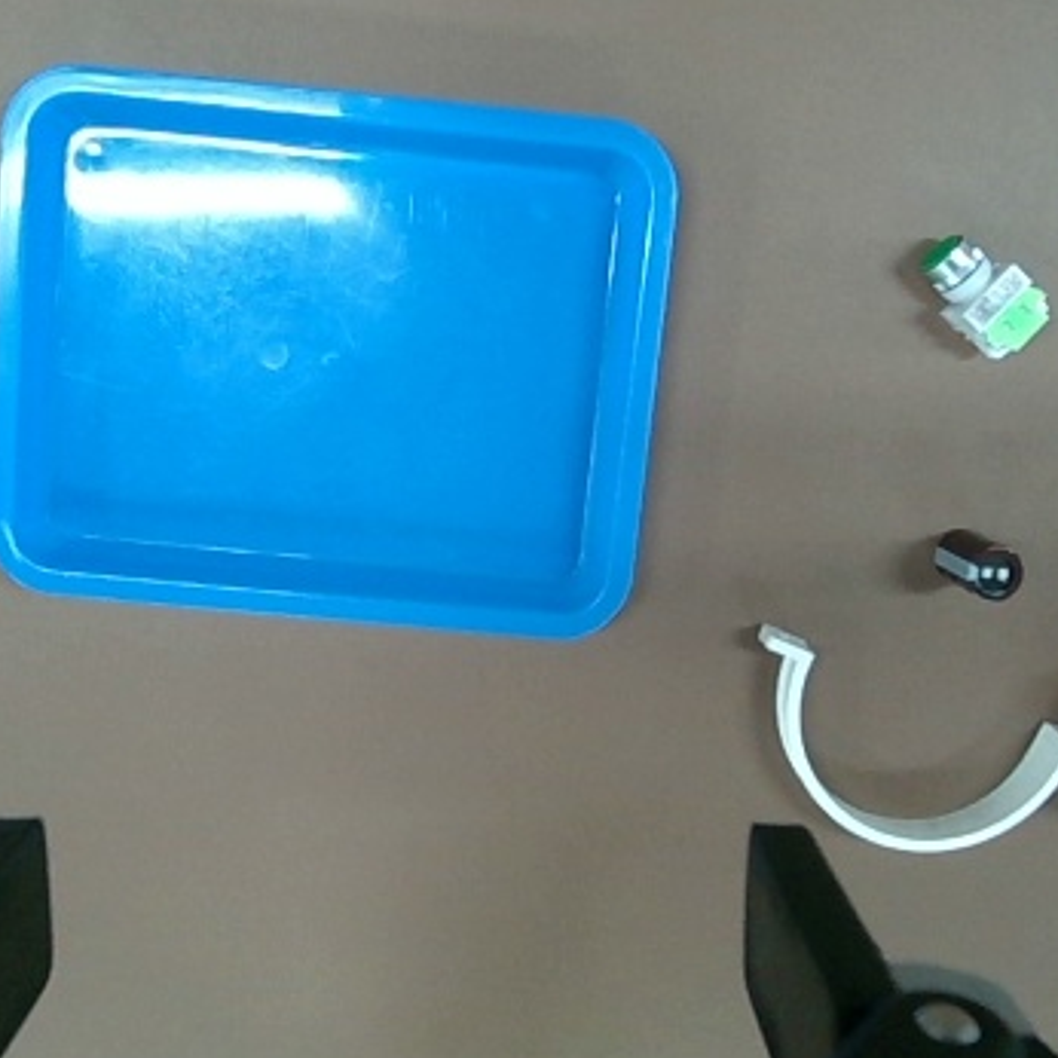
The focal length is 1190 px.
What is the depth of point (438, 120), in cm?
58.4
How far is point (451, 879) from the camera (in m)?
0.66
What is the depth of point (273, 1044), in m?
0.67
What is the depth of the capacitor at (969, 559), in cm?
59.5
